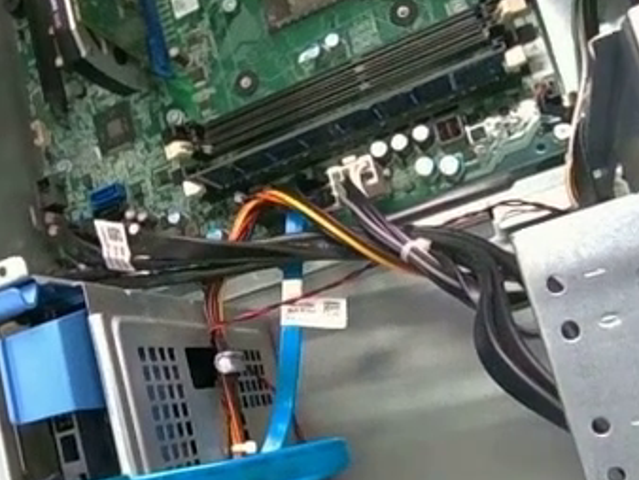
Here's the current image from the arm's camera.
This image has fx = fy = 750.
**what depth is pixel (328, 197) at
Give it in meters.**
0.320 meters

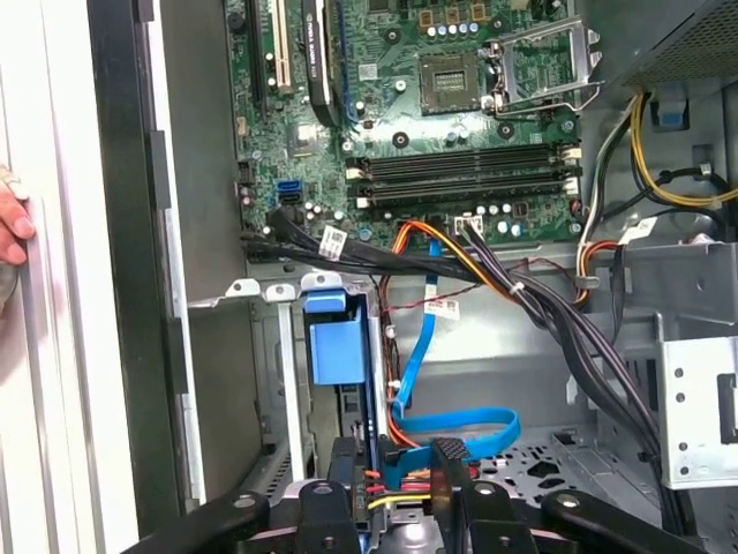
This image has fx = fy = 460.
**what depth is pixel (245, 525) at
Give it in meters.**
0.101 meters

